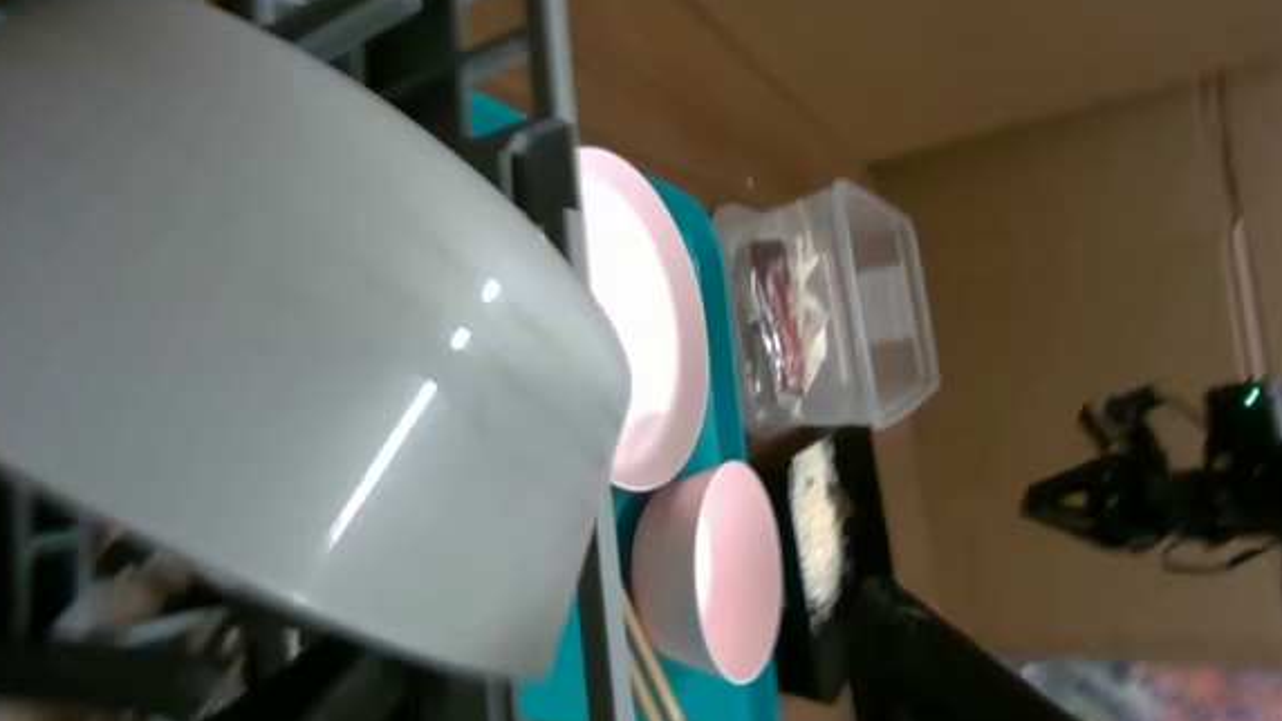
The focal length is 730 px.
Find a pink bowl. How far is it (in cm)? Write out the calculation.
Pixel: (704, 545)
Edges: (707, 473), (707, 670)
Size in pixels = 670 - 473 = 197 px
Physical size ~ 9.9 cm
Distance = focal length * physical size / size in pixels = 730 * 9.9 / 197 = 36.7 cm
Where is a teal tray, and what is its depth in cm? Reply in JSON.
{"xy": [734, 713], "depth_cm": 47.7}
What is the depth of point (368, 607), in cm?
6.7
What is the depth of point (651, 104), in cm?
51.6
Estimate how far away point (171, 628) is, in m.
0.185
